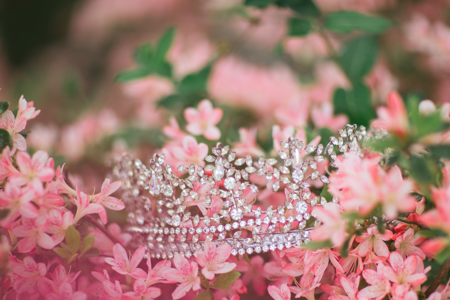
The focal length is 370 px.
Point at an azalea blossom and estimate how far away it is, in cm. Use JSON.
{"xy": [214, 259], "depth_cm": 20.7}
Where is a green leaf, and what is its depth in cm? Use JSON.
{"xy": [355, 22], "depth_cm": 30.3}
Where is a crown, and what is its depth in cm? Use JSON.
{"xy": [235, 207], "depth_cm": 22.6}
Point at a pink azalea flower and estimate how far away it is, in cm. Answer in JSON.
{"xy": [108, 199], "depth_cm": 21.7}
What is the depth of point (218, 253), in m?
0.207
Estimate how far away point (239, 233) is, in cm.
22.5
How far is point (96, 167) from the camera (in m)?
0.417
